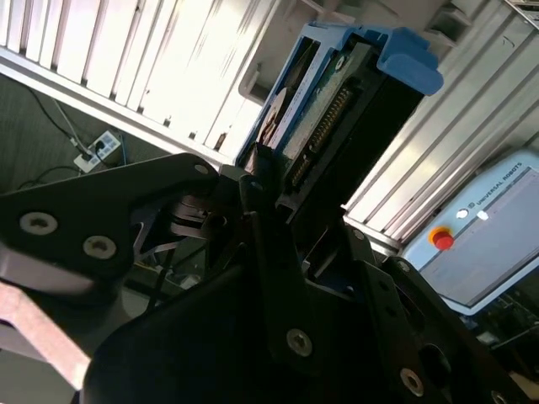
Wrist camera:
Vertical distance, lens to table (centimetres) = 46.5
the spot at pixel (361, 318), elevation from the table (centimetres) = 40.9
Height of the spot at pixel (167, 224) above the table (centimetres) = 38.1
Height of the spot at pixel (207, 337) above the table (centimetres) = 42.6
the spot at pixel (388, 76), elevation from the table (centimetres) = 36.5
